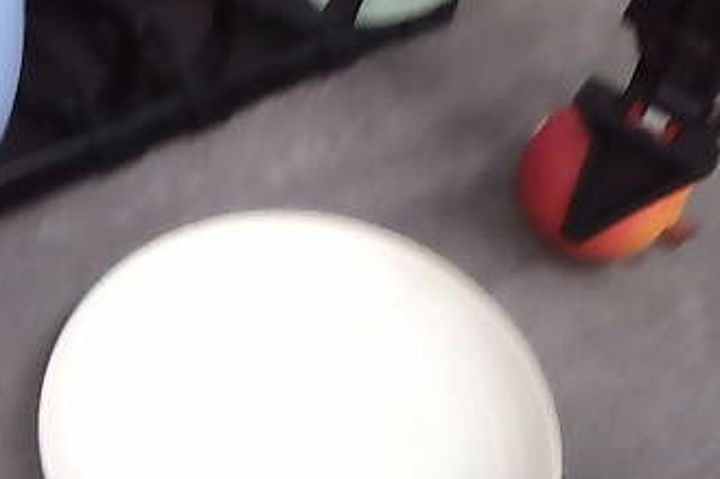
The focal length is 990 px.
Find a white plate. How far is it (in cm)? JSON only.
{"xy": [294, 440], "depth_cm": 40.8}
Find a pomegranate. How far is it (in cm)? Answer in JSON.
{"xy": [552, 173], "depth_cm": 47.2}
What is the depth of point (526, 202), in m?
0.49
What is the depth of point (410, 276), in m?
0.45
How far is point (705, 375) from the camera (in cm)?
47.9
